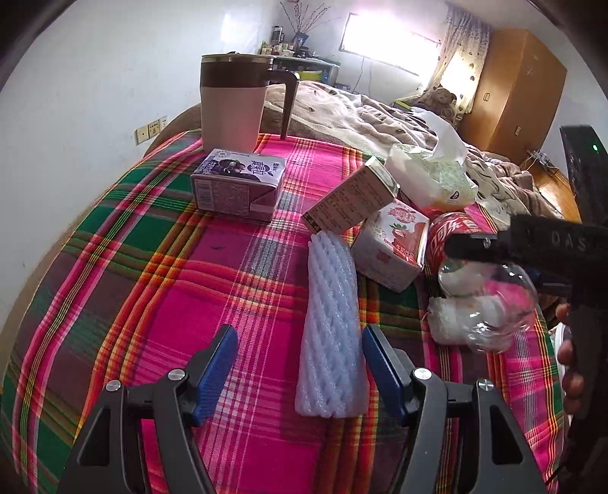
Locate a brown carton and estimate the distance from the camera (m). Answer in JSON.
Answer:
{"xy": [353, 201], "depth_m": 0.152}

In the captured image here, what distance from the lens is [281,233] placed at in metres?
0.185

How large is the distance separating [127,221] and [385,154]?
0.562 metres

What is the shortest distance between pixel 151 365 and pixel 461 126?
2.865 metres

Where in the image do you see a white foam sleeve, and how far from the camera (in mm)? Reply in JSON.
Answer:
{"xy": [331, 327], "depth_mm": 117}

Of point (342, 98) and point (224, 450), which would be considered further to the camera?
point (342, 98)

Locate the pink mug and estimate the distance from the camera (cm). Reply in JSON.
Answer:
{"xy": [236, 103], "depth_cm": 20.4}

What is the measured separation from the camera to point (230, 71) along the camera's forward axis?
173 millimetres

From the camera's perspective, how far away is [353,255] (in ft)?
0.543

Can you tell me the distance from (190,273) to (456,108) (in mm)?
2747

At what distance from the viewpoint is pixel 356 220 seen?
0.517ft

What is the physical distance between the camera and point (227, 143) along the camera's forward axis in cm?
24.3

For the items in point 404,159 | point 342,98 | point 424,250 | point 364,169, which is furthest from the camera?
point 342,98

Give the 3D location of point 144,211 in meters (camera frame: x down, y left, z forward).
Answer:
(-0.051, 0.142, 0.173)

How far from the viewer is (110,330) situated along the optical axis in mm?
107

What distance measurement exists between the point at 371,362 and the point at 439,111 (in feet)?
8.590

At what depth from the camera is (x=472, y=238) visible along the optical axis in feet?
0.366

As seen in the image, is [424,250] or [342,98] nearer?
[424,250]

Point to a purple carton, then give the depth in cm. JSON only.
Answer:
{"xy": [239, 186], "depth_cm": 16.4}

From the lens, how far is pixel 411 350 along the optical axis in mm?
141

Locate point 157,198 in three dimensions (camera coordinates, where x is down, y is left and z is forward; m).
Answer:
(-0.066, 0.138, 0.187)
